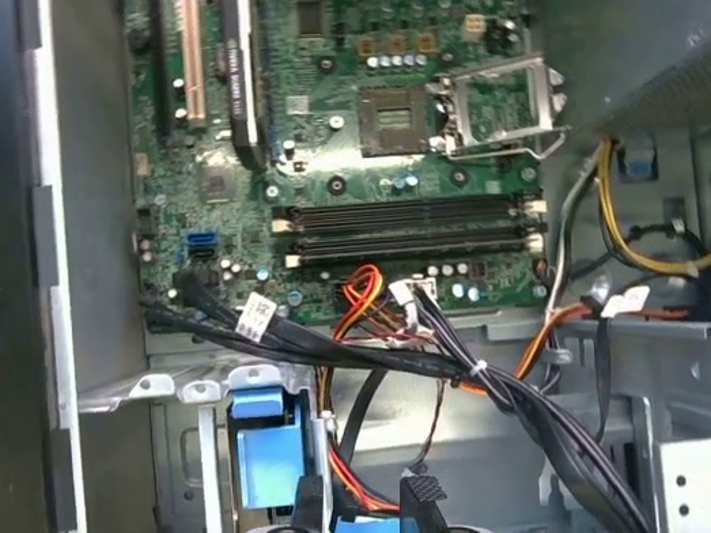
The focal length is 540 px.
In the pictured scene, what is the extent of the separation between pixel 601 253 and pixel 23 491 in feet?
1.09

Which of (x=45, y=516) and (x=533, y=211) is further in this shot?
(x=533, y=211)

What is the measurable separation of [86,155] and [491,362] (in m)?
0.26

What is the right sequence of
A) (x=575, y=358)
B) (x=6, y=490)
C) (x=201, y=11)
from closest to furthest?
(x=6, y=490) → (x=575, y=358) → (x=201, y=11)

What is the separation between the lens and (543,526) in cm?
33.9

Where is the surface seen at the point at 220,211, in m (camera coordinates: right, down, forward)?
(-0.080, -0.033, 0.321)

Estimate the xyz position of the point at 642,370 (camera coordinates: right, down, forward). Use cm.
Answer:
(13.0, 4.7, 24.8)

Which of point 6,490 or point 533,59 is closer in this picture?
point 6,490

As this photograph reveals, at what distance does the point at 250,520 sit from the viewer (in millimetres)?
179

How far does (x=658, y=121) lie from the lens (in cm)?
30.3

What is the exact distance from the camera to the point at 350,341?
26.3 cm

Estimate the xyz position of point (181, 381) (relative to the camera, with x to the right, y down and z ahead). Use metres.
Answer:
(-0.059, 0.039, 0.179)

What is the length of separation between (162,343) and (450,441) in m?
0.19

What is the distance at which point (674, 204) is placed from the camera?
0.36 meters

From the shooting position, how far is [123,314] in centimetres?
27.8

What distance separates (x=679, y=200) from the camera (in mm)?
358

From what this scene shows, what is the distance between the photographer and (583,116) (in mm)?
300

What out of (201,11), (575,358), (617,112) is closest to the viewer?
(617,112)

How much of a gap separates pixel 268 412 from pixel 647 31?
227 mm

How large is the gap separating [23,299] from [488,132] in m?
0.27

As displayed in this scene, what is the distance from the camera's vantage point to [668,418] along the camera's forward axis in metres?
0.23

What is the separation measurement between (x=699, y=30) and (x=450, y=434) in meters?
0.24

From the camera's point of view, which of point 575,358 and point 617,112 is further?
point 575,358
